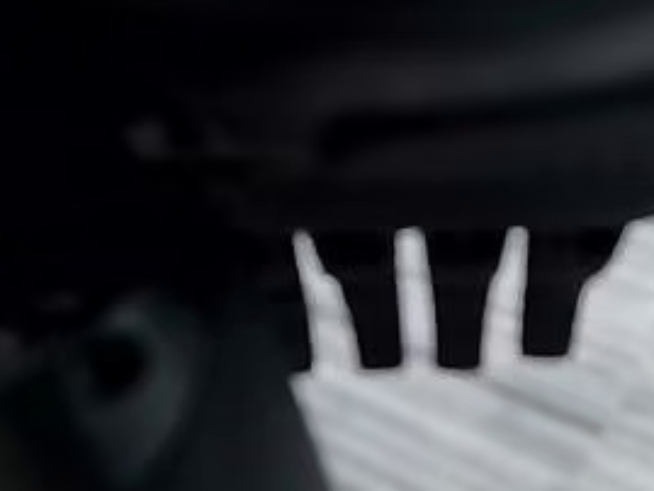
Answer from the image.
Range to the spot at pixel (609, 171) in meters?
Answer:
about 0.066 metres
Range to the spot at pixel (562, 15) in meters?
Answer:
about 0.055 metres
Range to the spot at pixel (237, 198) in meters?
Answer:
about 0.073 metres
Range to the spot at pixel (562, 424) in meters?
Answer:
about 0.549 metres
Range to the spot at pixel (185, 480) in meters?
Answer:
about 0.078 metres
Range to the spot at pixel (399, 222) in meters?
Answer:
about 0.074 metres
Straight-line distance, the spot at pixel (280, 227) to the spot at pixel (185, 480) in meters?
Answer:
about 0.028 metres
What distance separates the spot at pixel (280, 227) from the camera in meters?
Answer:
about 0.076 metres
